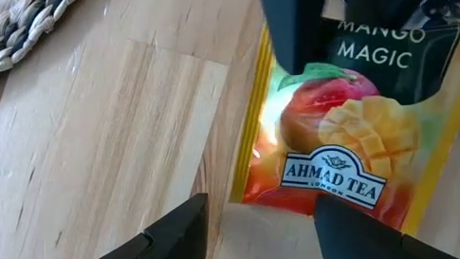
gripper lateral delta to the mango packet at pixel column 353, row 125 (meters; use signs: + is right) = 0.02
